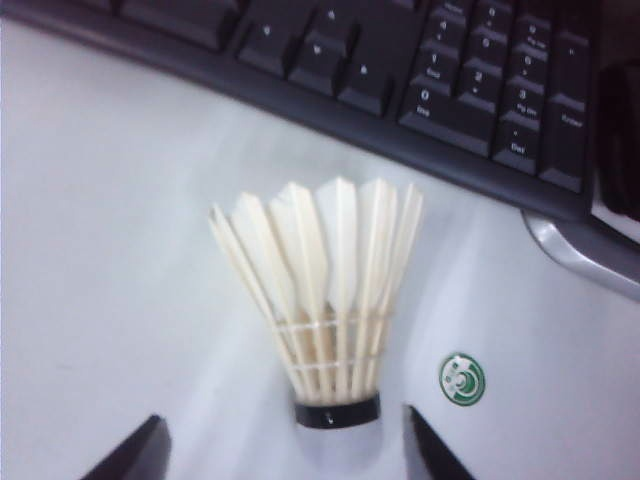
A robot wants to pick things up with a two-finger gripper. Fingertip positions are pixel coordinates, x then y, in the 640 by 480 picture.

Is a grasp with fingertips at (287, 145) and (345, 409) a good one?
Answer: No

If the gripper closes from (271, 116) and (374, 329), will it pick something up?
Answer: No

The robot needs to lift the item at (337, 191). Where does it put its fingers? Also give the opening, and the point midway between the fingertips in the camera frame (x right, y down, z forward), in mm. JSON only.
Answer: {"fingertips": [[169, 251], [441, 278]], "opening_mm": 86, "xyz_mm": [-5, 8, 141]}

